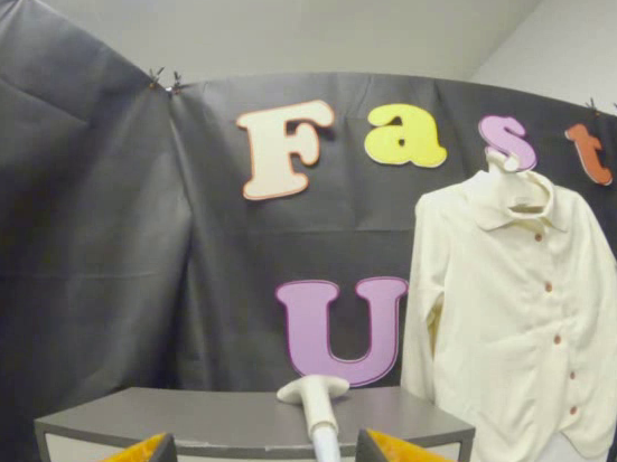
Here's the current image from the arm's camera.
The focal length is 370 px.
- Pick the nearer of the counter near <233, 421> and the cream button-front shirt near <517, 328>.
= counter
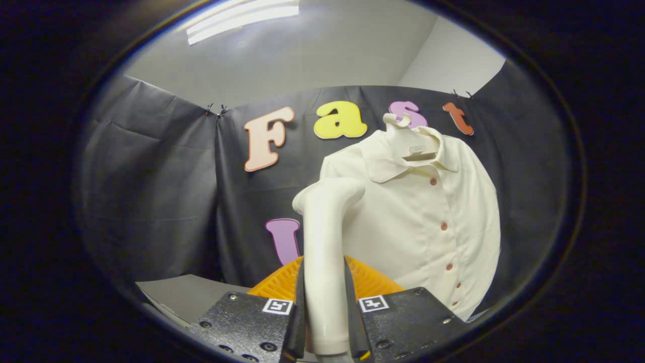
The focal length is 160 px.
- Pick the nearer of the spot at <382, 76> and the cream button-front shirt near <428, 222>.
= cream button-front shirt near <428, 222>
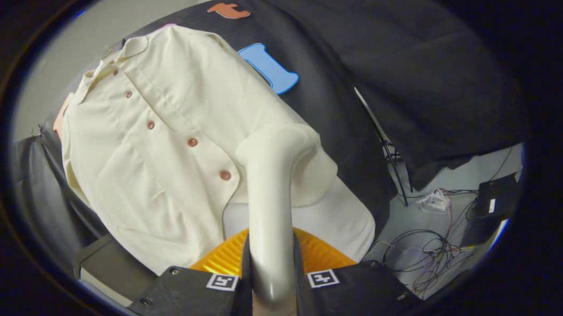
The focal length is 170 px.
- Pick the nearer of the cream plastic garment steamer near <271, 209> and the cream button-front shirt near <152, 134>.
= cream plastic garment steamer
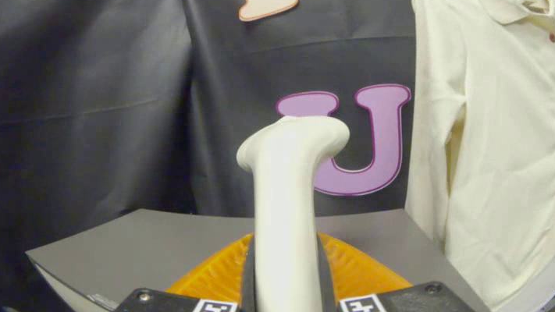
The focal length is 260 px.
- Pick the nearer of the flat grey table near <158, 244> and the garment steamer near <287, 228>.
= garment steamer
